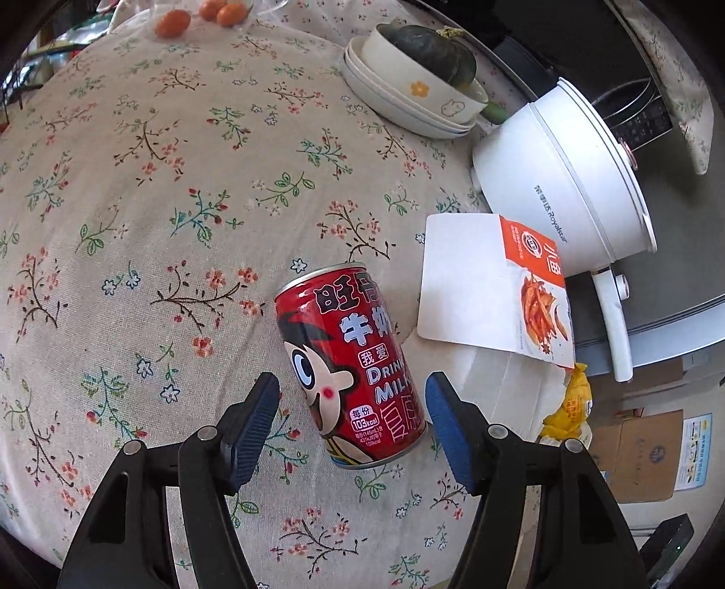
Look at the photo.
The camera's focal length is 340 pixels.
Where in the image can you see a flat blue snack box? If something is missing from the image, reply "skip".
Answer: skip
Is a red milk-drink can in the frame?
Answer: yes
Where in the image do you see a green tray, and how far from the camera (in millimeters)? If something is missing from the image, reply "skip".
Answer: skip
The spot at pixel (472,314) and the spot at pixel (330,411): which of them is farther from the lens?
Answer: the spot at pixel (472,314)
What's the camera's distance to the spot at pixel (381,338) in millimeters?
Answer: 117 mm
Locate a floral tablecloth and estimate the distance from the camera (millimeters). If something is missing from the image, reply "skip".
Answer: (181,218), 133 mm
